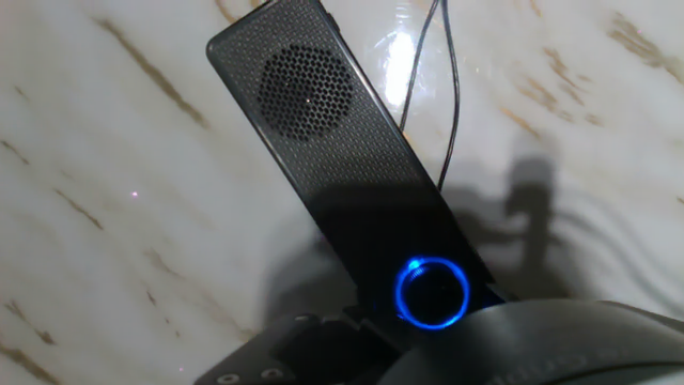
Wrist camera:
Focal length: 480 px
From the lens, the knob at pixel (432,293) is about 23 cm away.
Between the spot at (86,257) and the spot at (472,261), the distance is 24 cm.
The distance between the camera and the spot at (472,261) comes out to 23 cm.
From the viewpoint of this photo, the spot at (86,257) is 31 cm away.
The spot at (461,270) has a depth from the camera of 23 cm.
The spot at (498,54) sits 28 cm from the camera.
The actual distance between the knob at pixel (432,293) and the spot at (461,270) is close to 2 cm.
